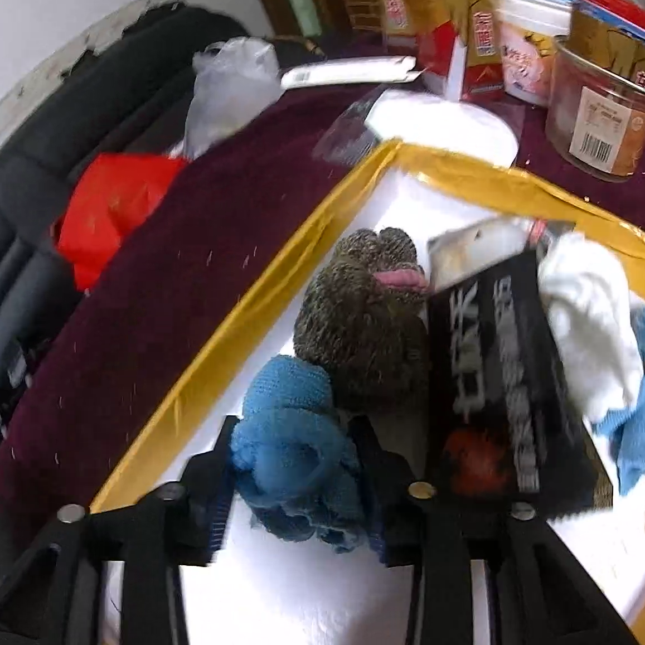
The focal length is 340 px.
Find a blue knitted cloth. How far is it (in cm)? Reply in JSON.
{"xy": [296, 464], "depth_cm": 8.8}
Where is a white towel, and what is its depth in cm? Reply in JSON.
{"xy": [583, 288], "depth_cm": 8.3}
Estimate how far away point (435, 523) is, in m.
0.06
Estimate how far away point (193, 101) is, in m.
0.66
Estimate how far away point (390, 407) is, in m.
0.11
